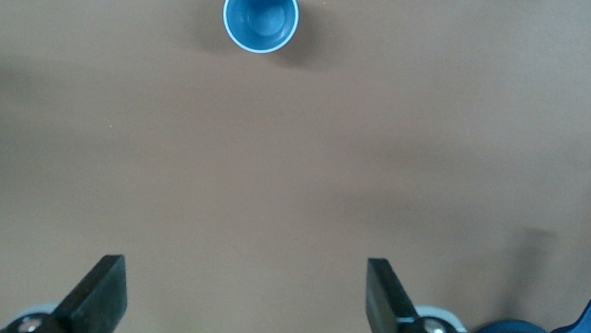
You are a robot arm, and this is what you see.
- in my own camera frame should I move up or down so I'm pointing straight at the blue cup at <261, 13>
- up
- How far past the fingertips, in the pointing direction, is the blue cup at <261, 13>?
- 38.5 centimetres
